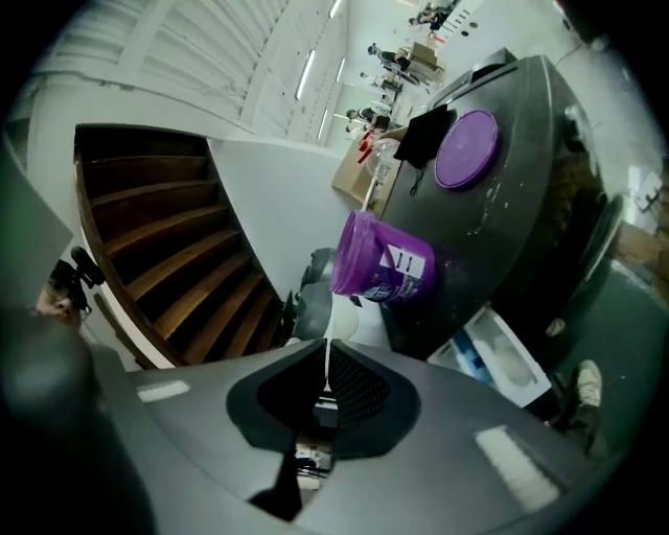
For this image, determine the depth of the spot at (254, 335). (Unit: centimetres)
Approximately 132.8 centimetres
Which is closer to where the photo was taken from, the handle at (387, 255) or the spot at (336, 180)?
The handle at (387, 255)
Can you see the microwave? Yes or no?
No
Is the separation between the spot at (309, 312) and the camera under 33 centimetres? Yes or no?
No
